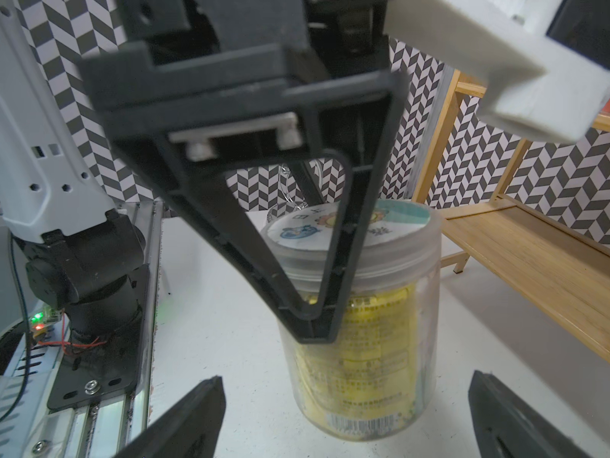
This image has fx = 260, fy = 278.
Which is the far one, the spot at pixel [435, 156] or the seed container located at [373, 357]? the spot at pixel [435, 156]
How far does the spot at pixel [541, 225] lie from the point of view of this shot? 33.1 cm
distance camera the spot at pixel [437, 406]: 28.7 cm
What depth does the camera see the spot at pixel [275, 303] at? 8.5 cm
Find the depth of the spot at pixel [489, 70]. 8.2 cm
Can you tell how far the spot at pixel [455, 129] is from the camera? 64.7 cm
